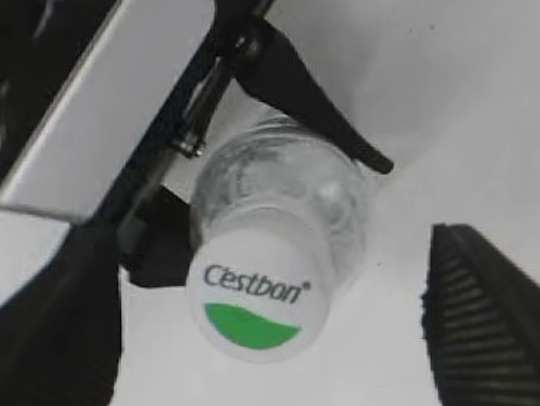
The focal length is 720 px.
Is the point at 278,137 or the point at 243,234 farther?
the point at 278,137

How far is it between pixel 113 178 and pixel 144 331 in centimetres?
18.8

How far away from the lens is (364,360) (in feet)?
1.12

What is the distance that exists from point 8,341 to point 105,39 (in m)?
0.09

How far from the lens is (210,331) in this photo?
16.2cm

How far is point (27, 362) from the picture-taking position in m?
0.08

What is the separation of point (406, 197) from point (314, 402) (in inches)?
4.12

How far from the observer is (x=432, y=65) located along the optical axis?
31.5 centimetres

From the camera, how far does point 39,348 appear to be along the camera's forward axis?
8.6cm

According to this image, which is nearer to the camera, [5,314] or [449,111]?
[5,314]

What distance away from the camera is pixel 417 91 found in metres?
0.32

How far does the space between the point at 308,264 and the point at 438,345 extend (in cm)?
4.6

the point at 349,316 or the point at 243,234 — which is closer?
the point at 243,234

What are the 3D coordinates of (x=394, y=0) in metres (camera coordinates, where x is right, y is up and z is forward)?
(0.055, 0.089, 0.312)

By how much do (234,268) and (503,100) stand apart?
20.1 cm

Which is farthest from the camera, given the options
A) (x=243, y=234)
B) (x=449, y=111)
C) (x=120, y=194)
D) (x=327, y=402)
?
(x=327, y=402)

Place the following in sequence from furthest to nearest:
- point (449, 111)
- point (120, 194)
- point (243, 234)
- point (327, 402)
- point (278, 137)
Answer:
point (327, 402) > point (449, 111) > point (120, 194) > point (278, 137) > point (243, 234)

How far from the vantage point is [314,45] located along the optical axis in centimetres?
32.0

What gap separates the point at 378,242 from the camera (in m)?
0.33

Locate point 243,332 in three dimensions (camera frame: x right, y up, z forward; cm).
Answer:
(-0.6, -2.8, 16.0)

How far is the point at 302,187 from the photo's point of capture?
210 millimetres

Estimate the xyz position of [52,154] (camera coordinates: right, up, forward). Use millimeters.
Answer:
(-50, 11, 168)

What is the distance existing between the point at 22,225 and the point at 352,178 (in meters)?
0.19
